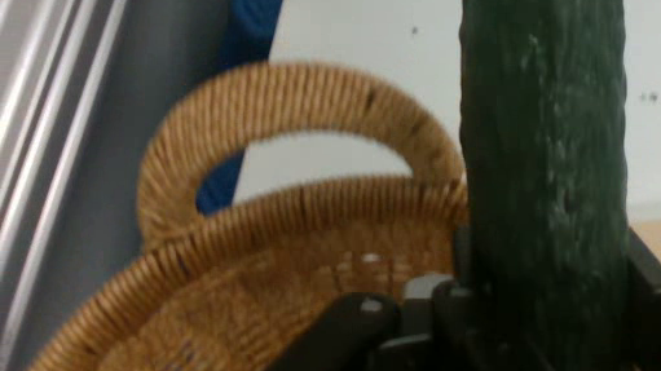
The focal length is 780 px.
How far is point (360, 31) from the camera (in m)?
0.412
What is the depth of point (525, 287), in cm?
14.1
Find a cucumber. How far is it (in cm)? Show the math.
Location: (541, 30)
Edges: (460, 102), (623, 101)
Apparent size = √((623 − 460)² + (102 − 101)²) = 163 px
Actual size ≈ 3.0 cm
Distance = focal length × actual size ÷ apparent size = 780 × 3.0 ÷ 163 = 14.4 cm
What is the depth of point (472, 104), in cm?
14.6
